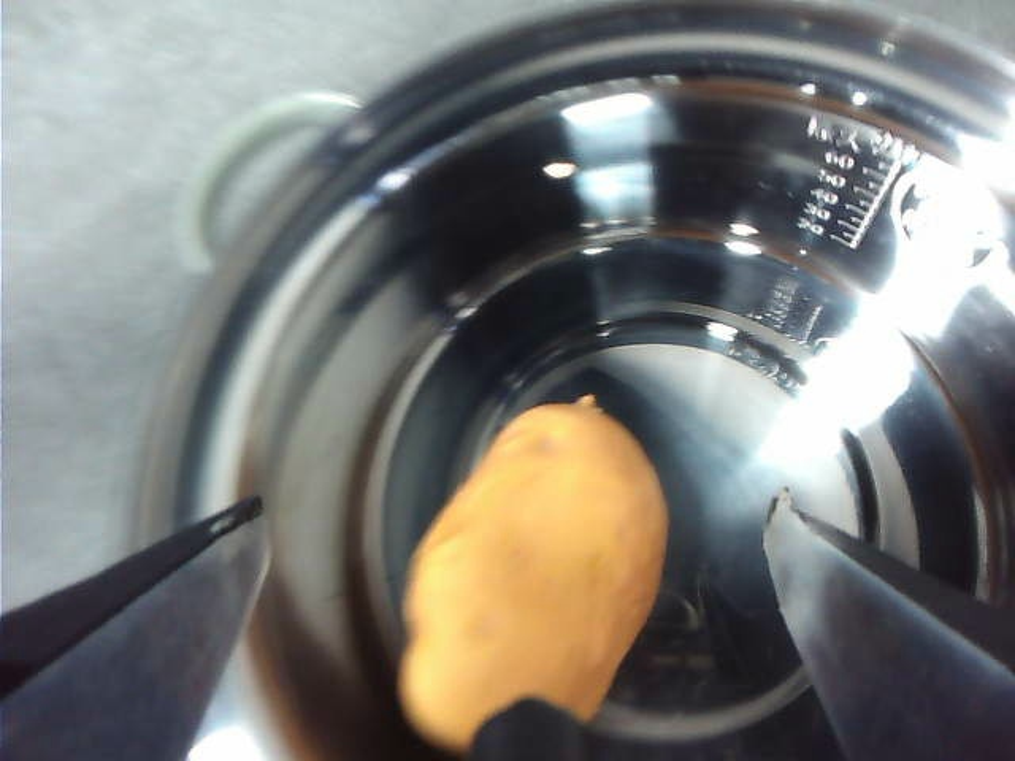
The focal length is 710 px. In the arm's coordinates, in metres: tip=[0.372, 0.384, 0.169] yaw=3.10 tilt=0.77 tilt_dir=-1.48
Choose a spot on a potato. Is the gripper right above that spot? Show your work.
Potato: pixel (533, 571)
Where the gripper would land: (539, 550)
Gap right in the image ≈ -0.001 m
Gap up in the image ≈ -0.004 m
Image right, in the arm's axes = (cos(yaw), sin(yaw)) = (cos(3.10), sin(3.10)) = (-0.999, 0.042)
Image up, in the arm's axes = (-sin(yaw), cos(yaw)) = (-0.042, -0.999)
Move = gap right × image right + gap up × image up = -0.001 × (-0.999, 0.042) + (-0.004) × (-0.042, -0.999) = (0.001, 0.004) m
Target = tip + move = (0.372, 0.384) + (0.001, 0.004) = (0.373, 0.388) m
Distance to move = √(0.001² + 0.004²) = 0.004 m
Lined up (within 0.02 m)? 0.004 < 0.02, so yes
